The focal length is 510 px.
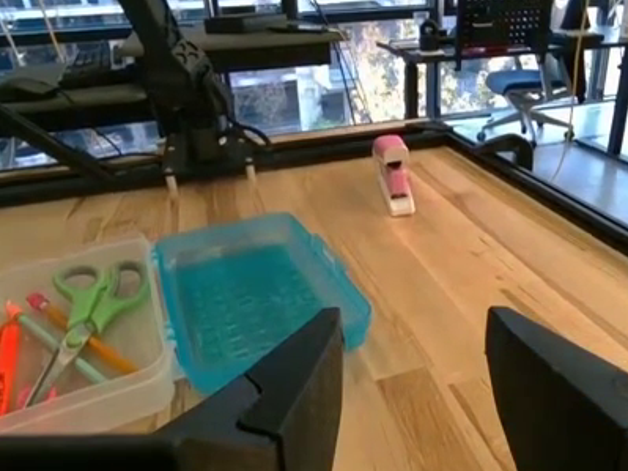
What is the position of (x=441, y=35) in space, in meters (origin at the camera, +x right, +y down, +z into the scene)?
(0.625, -0.974, 2.461)

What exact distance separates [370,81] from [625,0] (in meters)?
1.53

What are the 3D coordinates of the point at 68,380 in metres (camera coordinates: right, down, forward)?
(-0.169, 0.101, 0.375)

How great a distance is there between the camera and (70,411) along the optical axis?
0.30 metres

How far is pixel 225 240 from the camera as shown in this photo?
0.53 meters

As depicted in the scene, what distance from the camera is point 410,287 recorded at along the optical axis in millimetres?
443

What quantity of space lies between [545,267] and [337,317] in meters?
0.41

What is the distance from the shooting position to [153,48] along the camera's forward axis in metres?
0.64

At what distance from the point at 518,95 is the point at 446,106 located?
501 mm

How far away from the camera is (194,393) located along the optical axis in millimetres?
350

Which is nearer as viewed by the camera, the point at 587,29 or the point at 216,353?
the point at 216,353

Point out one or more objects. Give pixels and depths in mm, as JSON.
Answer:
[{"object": "green pencil", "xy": [92, 364], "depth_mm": 382}, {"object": "orange-red pen", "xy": [5, 367], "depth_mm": 386}]

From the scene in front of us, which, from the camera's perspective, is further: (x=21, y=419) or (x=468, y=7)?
(x=468, y=7)

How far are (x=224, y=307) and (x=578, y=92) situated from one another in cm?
340.6

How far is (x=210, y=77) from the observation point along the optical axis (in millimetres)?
701

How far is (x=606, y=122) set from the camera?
3.48 m

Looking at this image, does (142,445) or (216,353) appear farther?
(216,353)

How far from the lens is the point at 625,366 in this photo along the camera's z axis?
0.33 m
